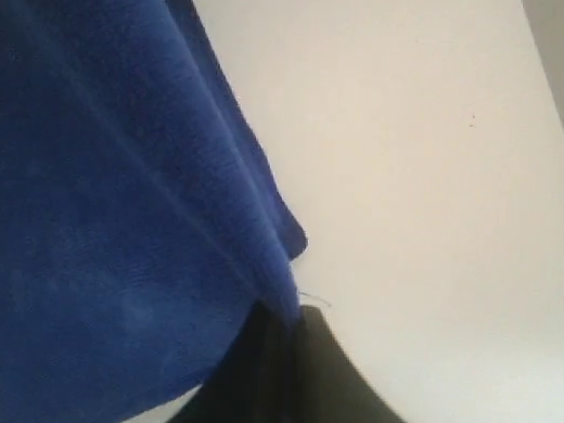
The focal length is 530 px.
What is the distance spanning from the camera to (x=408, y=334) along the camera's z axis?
29.1cm

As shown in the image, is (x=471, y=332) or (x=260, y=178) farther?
(x=471, y=332)

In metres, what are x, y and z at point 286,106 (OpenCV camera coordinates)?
(0.002, -0.052, 0.263)

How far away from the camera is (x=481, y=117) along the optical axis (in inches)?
13.49

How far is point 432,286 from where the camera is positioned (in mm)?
305

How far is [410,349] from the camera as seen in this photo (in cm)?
29.1

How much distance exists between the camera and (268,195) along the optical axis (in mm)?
247

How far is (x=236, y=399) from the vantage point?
7.9 cm

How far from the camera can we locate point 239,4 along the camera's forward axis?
0.834 ft

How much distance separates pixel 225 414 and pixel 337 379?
0.065 ft

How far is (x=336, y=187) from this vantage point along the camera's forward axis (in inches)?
10.82

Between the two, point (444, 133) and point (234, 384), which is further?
point (444, 133)

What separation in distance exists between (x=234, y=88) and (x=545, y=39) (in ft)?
0.863

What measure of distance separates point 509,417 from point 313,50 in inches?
9.71

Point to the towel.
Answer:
[79, 239]

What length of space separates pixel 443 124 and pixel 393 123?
0.134ft

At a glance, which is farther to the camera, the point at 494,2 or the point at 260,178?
the point at 494,2

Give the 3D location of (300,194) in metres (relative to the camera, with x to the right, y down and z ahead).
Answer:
(0.009, -0.008, 0.263)

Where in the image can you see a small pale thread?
(309, 295)
